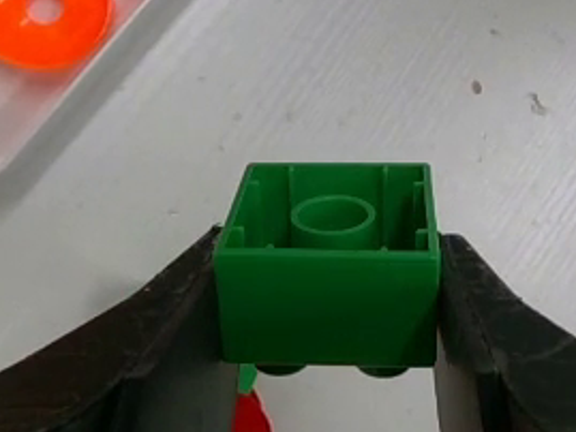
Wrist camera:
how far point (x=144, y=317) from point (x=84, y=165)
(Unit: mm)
About 221 mm.

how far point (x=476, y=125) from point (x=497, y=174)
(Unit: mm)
About 22 mm.

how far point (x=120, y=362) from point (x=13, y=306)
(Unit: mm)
About 239 mm.

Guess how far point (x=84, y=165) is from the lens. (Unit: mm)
About 316 mm.

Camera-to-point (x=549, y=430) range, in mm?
About 61 mm.

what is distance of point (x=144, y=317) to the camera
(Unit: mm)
About 105 mm.

